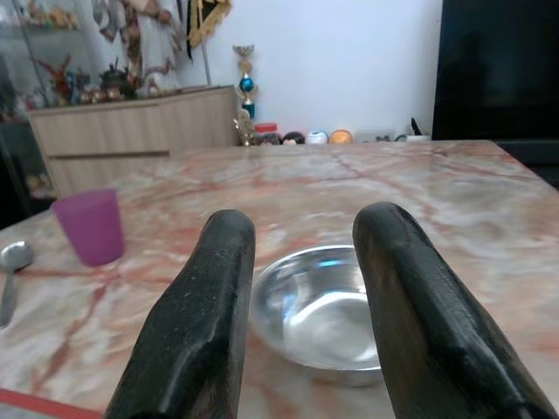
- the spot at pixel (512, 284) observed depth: 322 mm
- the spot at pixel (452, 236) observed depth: 415 mm
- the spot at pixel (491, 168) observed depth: 640 mm
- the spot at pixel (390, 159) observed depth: 752 mm
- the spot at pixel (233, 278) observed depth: 69 mm
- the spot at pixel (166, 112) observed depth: 1140 mm
